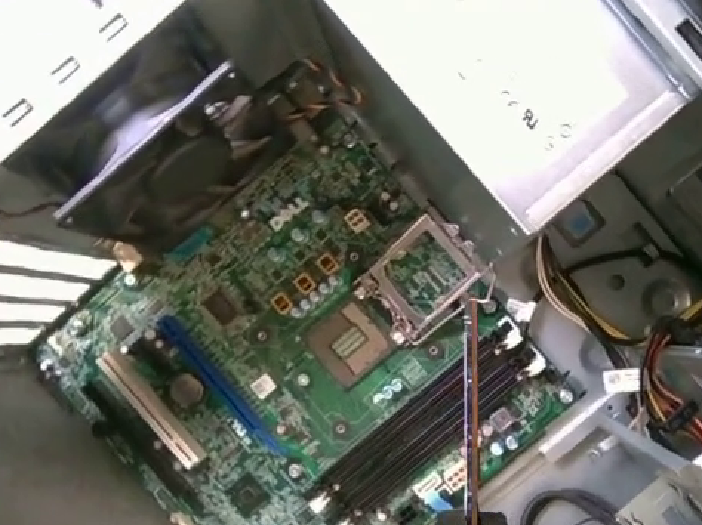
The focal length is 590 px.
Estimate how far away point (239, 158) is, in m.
0.28
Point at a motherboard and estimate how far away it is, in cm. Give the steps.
Location: (274, 379)
Edge pixels: (154, 496), (469, 250)
Size in pixels = √((469 − 154)² + (496 − 250)²) = 400 px
True size ≈ 24.8 cm
Distance = focal length × true size ÷ size in pixels = 590 × 24.8 ÷ 400 = 36.6 cm
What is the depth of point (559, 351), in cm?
36.7
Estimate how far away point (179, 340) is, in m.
0.35
